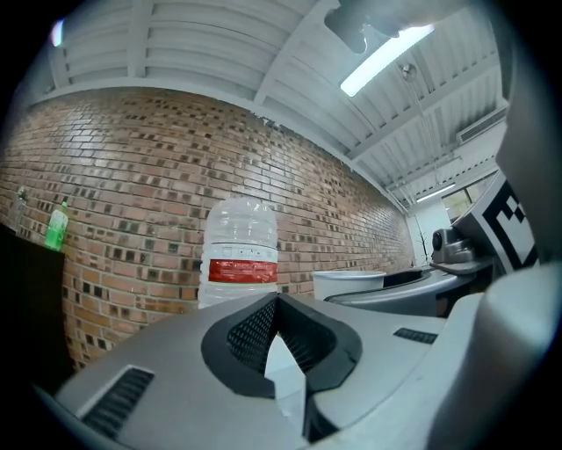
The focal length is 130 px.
- What distance separates the point at (x=392, y=158) from the camera?
1. 198 centimeters 2. 332 centimeters
- 1
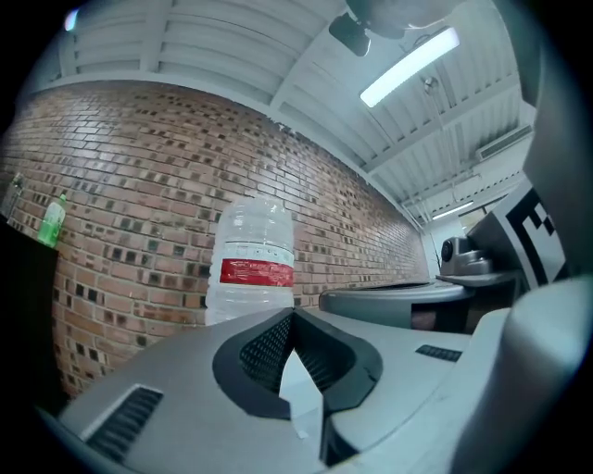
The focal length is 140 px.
- What distance separates the point at (x=370, y=185) from the camera?
1. 1816 centimeters 2. 184 centimeters 3. 395 centimeters 4. 847 centimeters
- 2
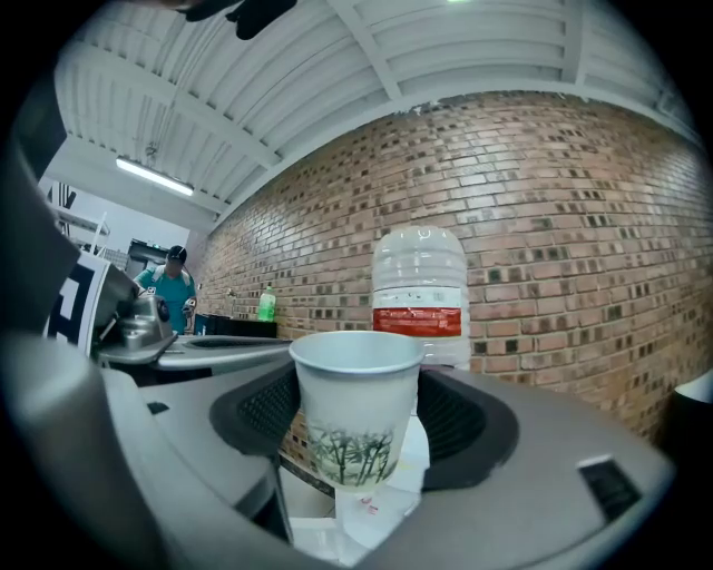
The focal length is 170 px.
- What distance separates the point at (x=387, y=385) from the camera?
1. 11 centimeters 2. 6 centimeters
- 2
